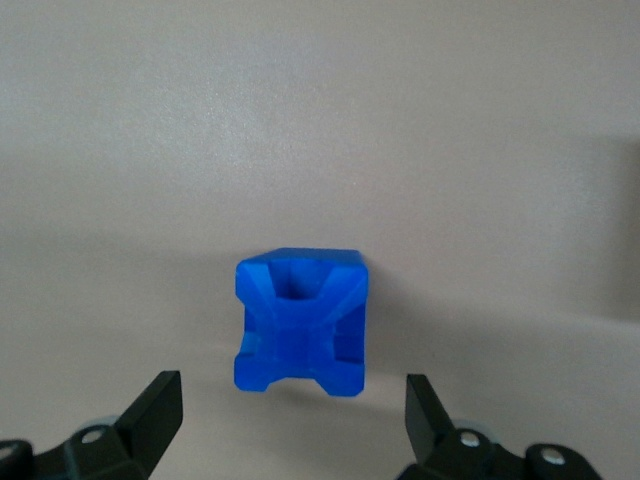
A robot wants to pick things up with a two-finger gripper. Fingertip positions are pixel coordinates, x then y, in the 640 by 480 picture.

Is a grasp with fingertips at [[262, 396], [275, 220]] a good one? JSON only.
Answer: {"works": true}

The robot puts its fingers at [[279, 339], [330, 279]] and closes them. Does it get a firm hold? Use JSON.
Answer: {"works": false, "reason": "too_narrow"}

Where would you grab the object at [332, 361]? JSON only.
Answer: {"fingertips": [[221, 309], [391, 311]]}

